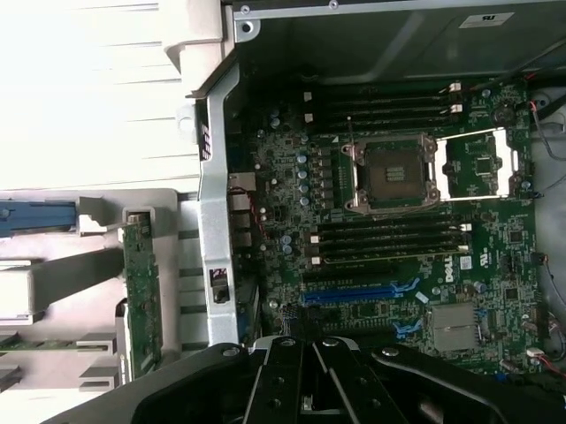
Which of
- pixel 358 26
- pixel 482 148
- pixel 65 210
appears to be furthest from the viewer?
pixel 482 148

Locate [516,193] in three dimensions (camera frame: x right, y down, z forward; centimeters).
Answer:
(23.8, -2.3, 35.1)

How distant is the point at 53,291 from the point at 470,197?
0.372 m

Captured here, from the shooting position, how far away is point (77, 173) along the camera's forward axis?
1.192 feet

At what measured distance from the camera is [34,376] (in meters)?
0.362

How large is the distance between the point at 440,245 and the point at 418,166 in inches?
3.23

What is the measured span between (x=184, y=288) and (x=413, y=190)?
10.10 inches

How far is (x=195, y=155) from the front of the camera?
364mm

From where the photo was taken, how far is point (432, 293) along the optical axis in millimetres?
352

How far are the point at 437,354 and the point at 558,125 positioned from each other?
0.275 m

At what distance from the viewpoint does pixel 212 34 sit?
0.193 m

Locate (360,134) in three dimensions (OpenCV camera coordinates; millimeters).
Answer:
(78, -81, 346)

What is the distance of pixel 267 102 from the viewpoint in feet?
1.129

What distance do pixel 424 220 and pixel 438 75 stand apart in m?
0.143

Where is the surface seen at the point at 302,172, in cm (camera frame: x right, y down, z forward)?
(2.0, -4.3, 34.1)

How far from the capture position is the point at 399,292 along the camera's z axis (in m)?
0.343

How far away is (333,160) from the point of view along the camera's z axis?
0.346m

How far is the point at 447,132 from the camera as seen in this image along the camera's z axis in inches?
13.71

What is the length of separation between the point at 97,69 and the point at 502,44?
1.252 ft

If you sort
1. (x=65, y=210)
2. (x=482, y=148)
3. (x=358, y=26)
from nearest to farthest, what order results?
(x=358, y=26) < (x=65, y=210) < (x=482, y=148)

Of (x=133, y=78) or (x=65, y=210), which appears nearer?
(x=65, y=210)

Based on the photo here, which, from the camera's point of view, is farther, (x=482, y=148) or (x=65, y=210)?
(x=482, y=148)

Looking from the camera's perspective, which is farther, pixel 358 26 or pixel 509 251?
pixel 509 251
